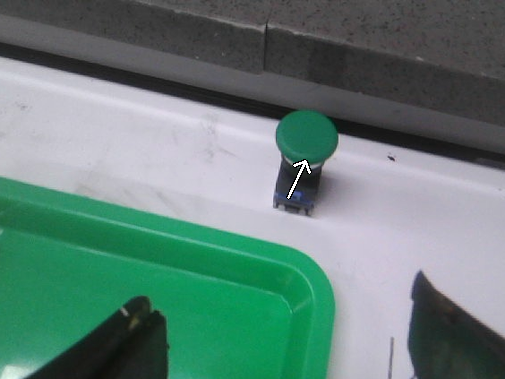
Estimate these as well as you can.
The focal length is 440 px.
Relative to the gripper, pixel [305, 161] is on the right.
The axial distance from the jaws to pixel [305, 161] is 6.1 inches.
